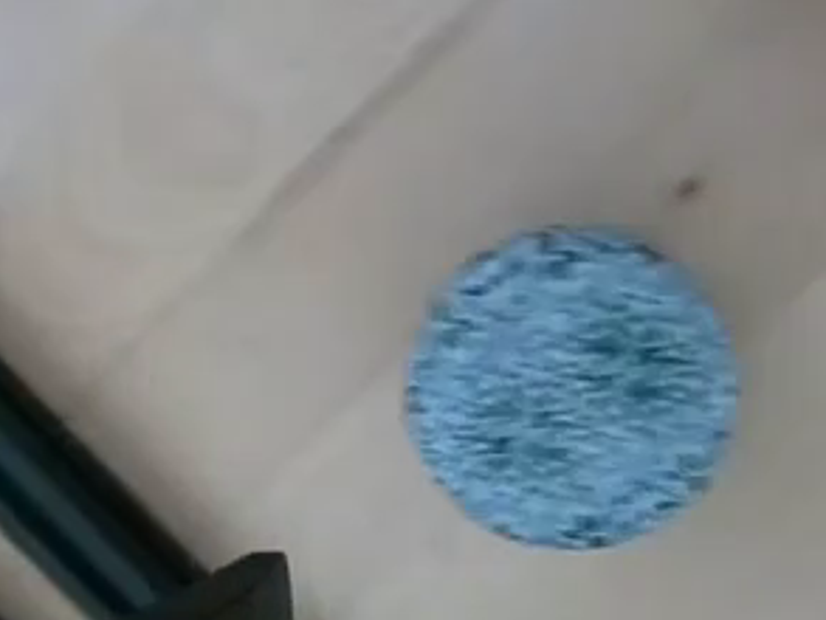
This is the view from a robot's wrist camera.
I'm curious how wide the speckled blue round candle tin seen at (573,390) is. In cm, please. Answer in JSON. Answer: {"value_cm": 6}
